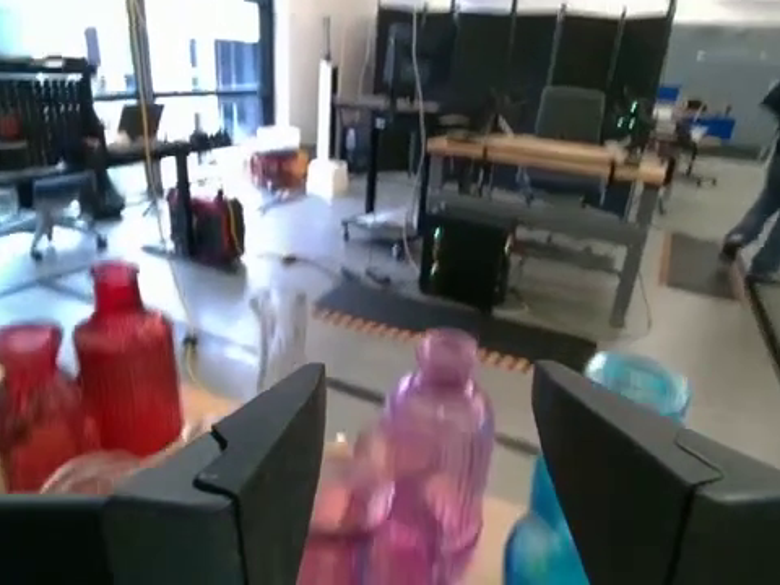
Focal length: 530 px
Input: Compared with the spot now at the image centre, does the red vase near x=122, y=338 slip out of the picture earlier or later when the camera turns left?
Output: later
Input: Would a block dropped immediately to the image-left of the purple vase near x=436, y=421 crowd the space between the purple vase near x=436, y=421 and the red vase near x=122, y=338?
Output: yes
